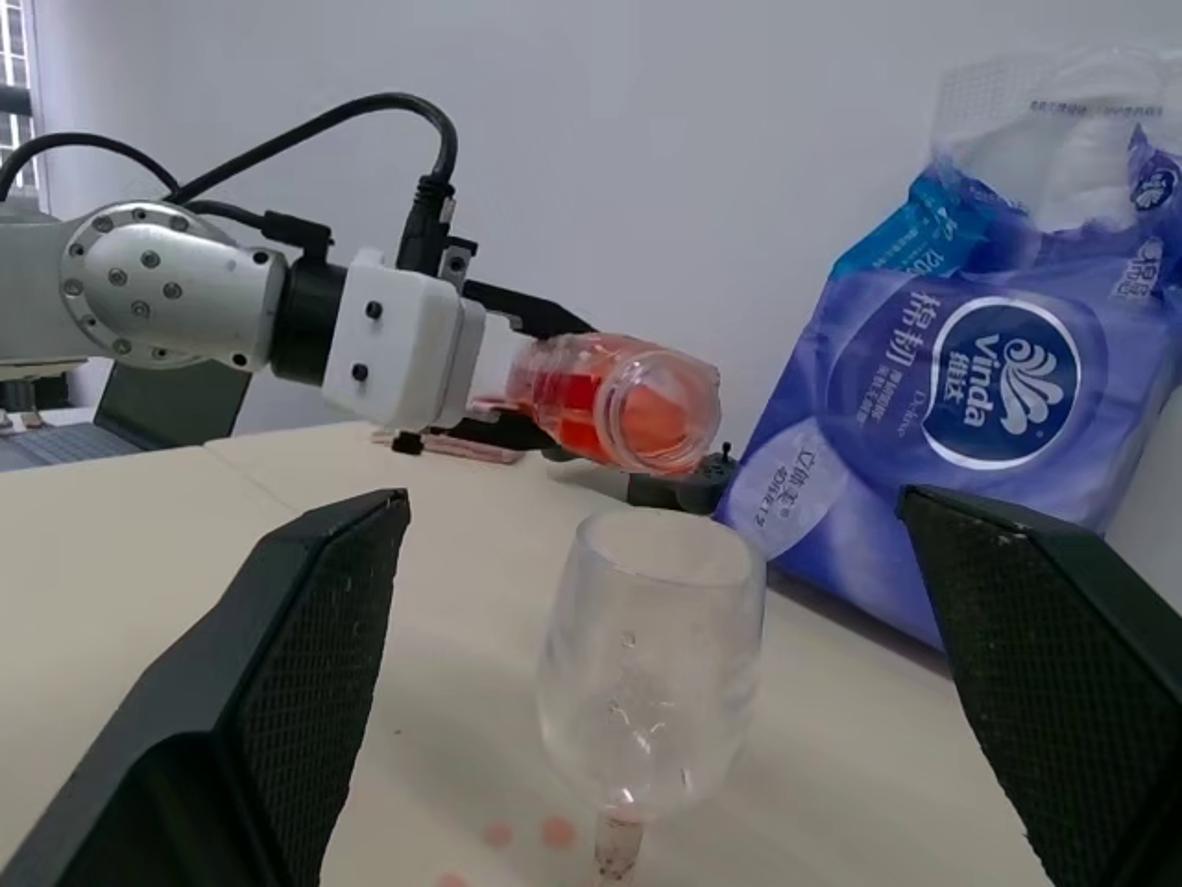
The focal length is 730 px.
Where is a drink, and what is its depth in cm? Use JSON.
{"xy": [588, 398], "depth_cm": 25.6}
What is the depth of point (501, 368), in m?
0.291
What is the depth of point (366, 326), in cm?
23.8
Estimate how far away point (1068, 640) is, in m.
0.068
